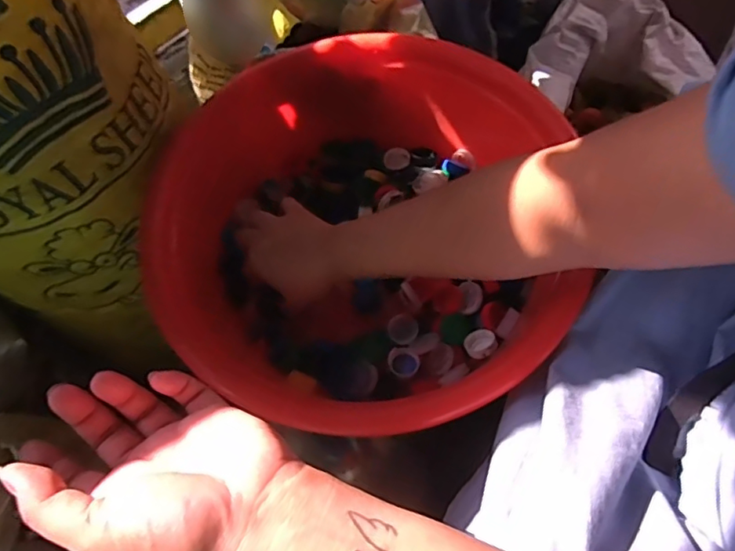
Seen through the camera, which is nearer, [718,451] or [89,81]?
[718,451]

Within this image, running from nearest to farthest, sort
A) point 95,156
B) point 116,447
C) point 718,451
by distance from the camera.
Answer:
point 116,447, point 718,451, point 95,156

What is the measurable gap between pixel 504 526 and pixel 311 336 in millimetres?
293

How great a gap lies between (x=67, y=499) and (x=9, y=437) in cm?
37.8

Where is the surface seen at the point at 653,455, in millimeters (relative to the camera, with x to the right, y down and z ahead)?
(225, 142, 416)

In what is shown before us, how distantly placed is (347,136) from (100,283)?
1.016 feet

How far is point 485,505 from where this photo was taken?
350 millimetres

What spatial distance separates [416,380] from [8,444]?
0.386 meters

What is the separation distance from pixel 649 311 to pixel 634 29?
1.826 feet

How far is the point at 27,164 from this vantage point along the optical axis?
436 mm

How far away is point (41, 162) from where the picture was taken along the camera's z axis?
441 millimetres

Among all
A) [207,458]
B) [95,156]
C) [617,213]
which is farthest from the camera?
[95,156]

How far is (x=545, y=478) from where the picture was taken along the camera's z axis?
1.078 ft

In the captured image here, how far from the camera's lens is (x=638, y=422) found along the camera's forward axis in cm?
38.4

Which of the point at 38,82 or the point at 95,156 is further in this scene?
the point at 95,156

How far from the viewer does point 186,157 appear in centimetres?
55.1

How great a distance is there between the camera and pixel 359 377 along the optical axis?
53.0cm

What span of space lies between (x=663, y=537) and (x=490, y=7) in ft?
2.165

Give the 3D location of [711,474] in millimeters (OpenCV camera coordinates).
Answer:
(243, 141, 371)

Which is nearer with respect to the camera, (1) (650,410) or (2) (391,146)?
(1) (650,410)

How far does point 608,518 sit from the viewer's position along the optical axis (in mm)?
315

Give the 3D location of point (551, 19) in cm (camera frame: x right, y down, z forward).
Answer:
(26.4, -36.7, 77.4)

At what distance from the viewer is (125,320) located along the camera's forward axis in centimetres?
62.4
